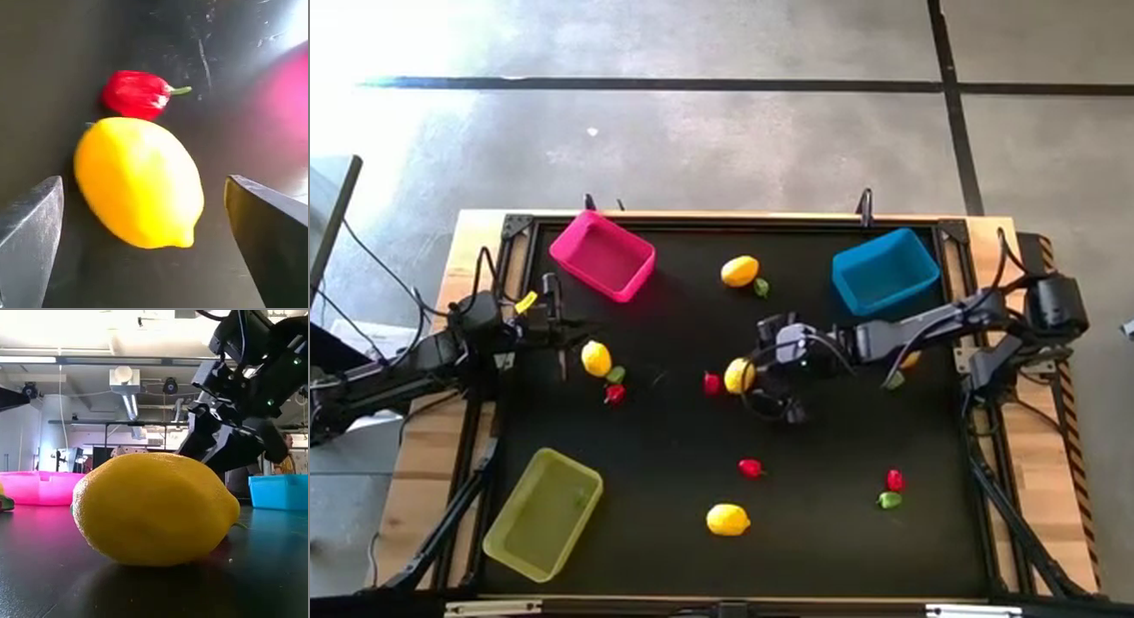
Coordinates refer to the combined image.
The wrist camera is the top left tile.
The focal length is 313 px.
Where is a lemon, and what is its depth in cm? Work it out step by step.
Location: (139, 183)
Opposite edges: (139, 119), (139, 247)
Apparent span = 247 − 119 = 128 px
True span ≈ 5.9 cm
Depth = focal length × true span ÷ apparent span = 313 × 5.9 ÷ 128 = 14.4 cm
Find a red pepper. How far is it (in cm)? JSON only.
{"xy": [136, 92], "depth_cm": 17.7}
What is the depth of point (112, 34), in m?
0.21
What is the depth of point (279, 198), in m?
0.09
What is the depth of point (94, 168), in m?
0.14
